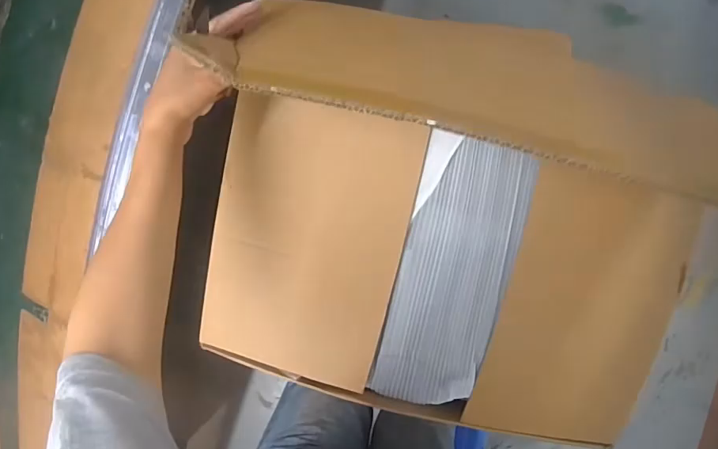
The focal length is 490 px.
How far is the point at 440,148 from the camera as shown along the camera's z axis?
0.475 m

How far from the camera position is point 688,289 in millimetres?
1141

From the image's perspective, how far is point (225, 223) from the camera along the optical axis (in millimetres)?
521

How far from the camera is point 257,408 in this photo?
4.379 ft

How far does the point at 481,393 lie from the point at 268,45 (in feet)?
1.360

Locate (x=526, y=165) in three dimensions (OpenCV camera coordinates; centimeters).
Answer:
(16.7, -5.6, 46.0)

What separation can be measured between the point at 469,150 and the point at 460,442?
26.64 inches

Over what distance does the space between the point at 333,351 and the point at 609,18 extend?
3.242 ft

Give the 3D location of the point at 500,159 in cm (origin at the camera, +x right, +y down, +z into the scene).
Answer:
(14.0, -6.2, 46.5)

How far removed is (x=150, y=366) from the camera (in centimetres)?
30.1

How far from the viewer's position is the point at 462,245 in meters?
0.489

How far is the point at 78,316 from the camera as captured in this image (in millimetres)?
288

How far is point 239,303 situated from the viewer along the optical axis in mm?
533

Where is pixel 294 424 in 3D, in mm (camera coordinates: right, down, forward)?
(-87, 282, 641)

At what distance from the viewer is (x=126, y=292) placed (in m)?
0.305
